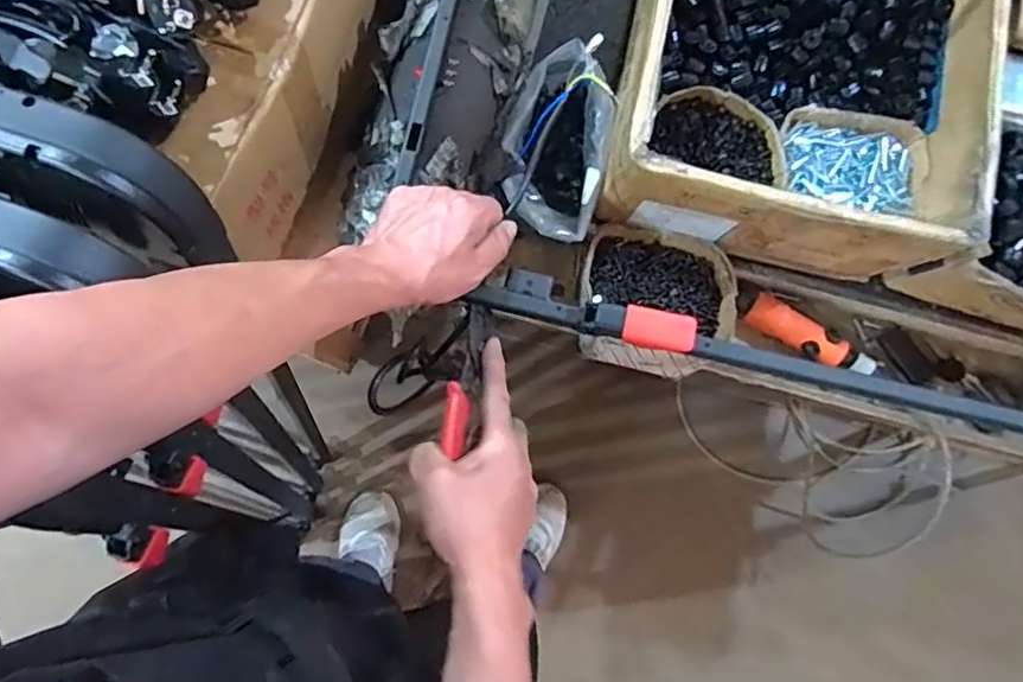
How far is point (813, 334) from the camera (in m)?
0.769
